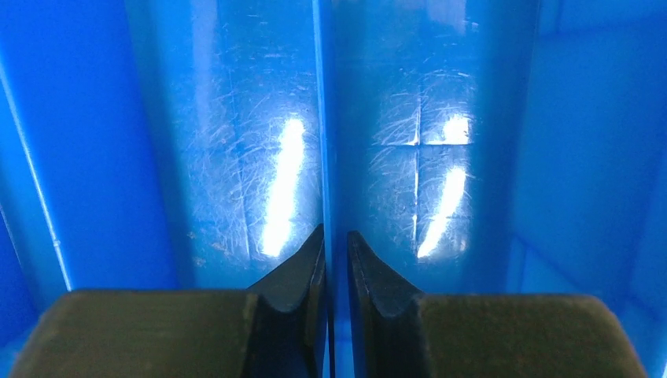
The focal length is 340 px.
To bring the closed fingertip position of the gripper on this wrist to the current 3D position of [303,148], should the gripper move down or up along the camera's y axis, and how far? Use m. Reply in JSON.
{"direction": "up", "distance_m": 0.039}

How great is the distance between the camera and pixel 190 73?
148 millimetres

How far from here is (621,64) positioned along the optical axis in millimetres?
115

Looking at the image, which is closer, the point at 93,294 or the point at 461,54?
the point at 93,294

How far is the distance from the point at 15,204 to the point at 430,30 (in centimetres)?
20.8

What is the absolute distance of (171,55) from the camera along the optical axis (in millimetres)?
146

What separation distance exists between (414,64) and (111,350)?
0.471ft

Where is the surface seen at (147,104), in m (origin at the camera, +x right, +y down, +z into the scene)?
(-0.087, -0.040, 0.153)

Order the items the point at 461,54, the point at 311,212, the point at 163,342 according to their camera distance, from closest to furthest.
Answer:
the point at 163,342
the point at 461,54
the point at 311,212

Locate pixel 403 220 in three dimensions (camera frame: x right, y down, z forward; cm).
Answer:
(3.1, 1.3, 16.6)

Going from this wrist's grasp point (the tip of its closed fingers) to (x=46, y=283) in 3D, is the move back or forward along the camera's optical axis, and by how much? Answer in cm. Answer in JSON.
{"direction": "forward", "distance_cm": 2.5}

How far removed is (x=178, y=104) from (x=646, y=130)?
0.583ft

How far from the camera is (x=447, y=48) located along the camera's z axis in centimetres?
14.3

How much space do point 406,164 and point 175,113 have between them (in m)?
0.109

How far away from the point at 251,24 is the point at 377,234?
0.110 meters

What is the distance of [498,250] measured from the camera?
0.550 ft

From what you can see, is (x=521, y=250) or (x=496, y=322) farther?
(x=521, y=250)

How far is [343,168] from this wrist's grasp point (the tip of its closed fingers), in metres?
0.031

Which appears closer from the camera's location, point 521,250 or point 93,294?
point 93,294

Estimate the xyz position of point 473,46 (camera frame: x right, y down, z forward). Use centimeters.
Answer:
(5.7, -6.2, 14.3)

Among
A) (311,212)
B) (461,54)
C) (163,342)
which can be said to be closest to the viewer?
(163,342)

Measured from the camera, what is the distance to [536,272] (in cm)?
14.7

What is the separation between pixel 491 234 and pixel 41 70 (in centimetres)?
19.7

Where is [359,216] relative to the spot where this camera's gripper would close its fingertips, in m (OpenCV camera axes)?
(0.010, -0.007, 0.015)

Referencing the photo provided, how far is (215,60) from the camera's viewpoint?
147 mm

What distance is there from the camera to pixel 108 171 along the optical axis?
141mm

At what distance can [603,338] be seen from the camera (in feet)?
0.102
